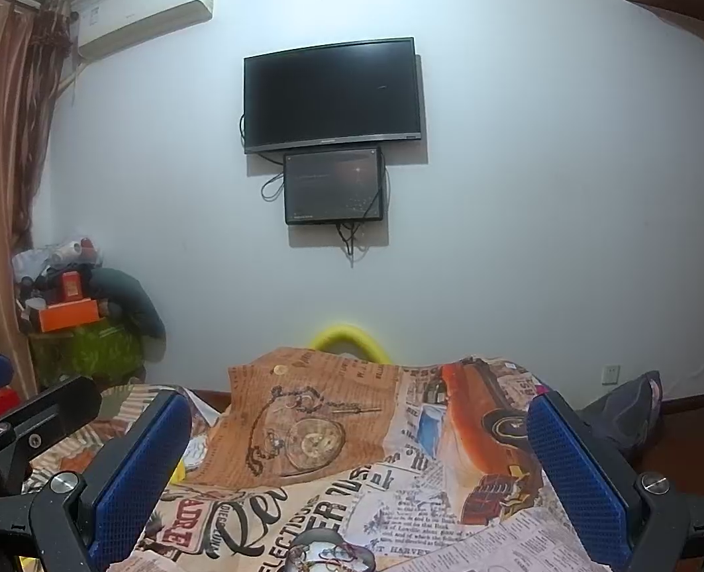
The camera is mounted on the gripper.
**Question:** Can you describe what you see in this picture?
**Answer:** A bedroom with a bed under a newspaper-print cover, two dark screens on a pale wall, a cluttered pile by the curtain, and blue-padded gripper fingers in front.

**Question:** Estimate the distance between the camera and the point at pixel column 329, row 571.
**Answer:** 0.37 m

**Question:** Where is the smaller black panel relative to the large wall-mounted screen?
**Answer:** Directly below it

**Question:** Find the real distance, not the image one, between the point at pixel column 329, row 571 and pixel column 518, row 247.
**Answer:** 1.46 m

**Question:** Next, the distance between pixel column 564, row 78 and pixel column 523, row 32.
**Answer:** 0.27 m

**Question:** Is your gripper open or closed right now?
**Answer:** Open

